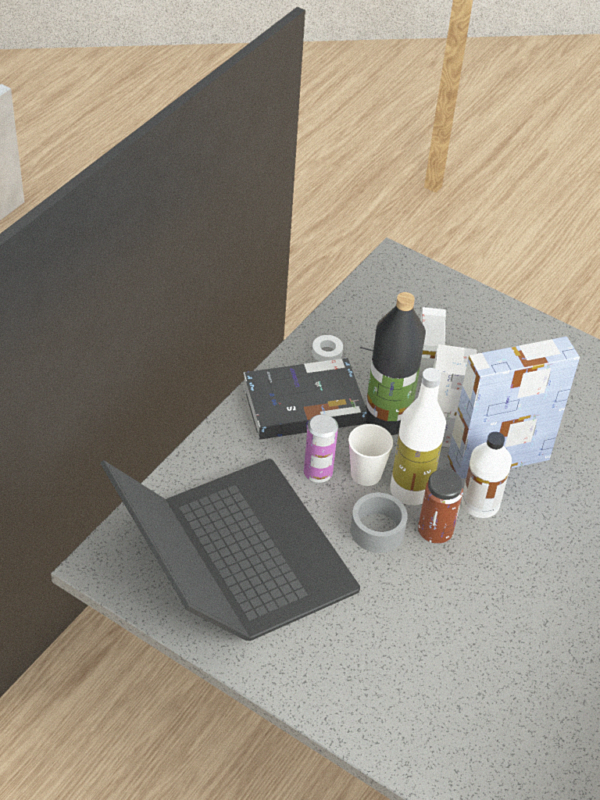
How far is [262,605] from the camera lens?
229.8 cm

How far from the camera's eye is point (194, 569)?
2.26 m

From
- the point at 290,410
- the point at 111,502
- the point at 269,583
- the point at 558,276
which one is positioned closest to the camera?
the point at 269,583

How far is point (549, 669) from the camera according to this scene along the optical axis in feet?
7.42

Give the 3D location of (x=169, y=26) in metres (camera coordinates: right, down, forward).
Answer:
(-0.431, -1.238, 4.585)

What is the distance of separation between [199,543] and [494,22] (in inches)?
115.66

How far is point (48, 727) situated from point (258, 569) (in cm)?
84.7

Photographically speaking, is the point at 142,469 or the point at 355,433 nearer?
the point at 355,433

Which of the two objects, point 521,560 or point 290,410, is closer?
point 521,560

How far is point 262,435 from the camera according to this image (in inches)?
100.38

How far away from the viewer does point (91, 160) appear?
4.21 meters

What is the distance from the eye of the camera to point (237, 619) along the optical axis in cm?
227.1

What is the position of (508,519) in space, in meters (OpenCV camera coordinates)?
(0.372, 0.213, 2.463)

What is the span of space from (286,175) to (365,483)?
818 mm

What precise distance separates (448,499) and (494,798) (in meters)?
0.49

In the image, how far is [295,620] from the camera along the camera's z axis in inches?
90.30

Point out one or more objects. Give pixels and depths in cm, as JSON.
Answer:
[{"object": "box", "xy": [514, 401], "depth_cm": 239.4}]

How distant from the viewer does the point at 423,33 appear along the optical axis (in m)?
4.73
